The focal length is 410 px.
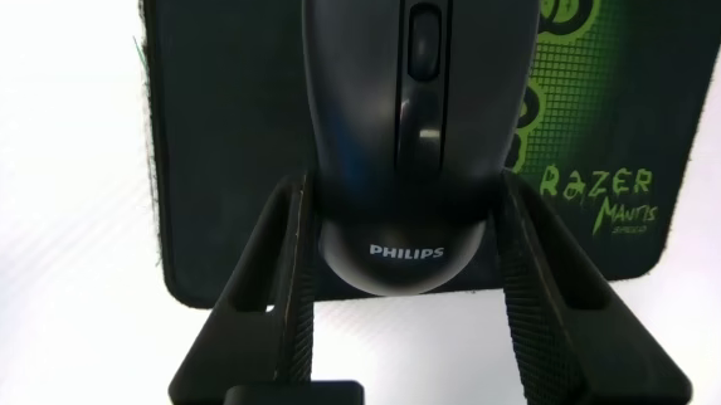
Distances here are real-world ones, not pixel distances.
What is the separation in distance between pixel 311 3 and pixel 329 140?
0.033 m

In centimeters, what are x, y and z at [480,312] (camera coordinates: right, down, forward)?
(6.7, 6.1, 22.6)

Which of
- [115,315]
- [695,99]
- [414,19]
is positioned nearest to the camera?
[414,19]

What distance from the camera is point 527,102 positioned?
19.5 cm

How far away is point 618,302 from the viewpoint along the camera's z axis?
7.7 cm

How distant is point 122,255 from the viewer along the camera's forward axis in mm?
179

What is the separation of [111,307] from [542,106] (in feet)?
0.731

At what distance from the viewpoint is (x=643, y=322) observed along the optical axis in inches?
10.00

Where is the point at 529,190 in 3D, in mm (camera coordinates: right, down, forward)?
(45, -3, 107)

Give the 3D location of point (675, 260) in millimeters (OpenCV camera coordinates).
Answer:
(194, 36, 244)

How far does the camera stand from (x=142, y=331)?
190 mm

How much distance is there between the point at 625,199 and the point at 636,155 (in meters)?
0.025

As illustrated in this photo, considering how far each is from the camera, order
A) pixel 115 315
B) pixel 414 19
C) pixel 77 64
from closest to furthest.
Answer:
1. pixel 414 19
2. pixel 77 64
3. pixel 115 315

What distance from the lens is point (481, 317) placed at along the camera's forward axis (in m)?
0.227

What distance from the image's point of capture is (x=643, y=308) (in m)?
0.251

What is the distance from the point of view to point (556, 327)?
75mm

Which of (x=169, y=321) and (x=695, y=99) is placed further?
(x=695, y=99)

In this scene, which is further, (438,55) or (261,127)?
(261,127)

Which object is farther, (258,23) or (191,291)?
(191,291)

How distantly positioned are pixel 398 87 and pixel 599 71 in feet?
0.513

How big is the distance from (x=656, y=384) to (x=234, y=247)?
161 mm

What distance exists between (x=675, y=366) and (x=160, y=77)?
17.9 cm

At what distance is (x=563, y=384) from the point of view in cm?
7.2
